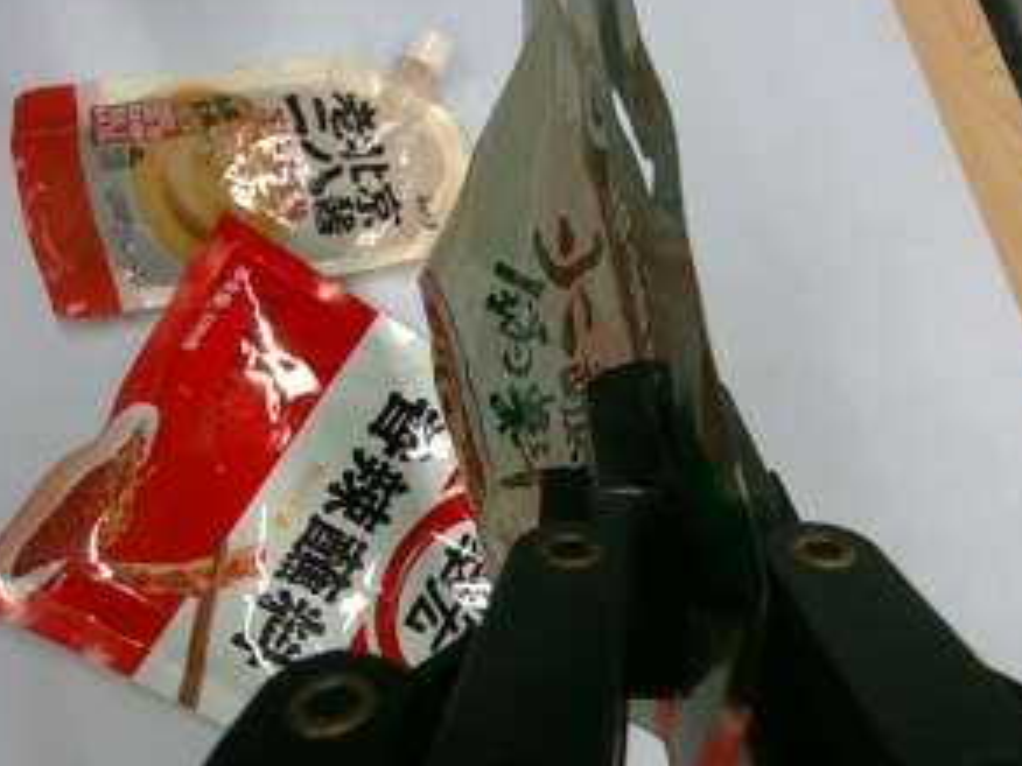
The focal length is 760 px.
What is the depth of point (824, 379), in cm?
35.9
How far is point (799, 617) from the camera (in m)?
0.060
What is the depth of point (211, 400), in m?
0.267
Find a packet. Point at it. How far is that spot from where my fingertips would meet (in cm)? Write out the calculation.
Where the fingertips would meet: pixel (643, 421), depth ≈ 11.2 cm
Packet: pixel (313, 145), depth ≈ 29.7 cm
Forward = object depth − fingertip depth = 29.7 − 11.2 = 18.5 cm
Right of the fingertips ≈ -11.4 cm
Down from the fingertips ≈ -9.7 cm
Straight-line distance = √(forward² + right² + down²) = √(18.5² + (-11.4)² + (-9.7)²) = 23.8 cm
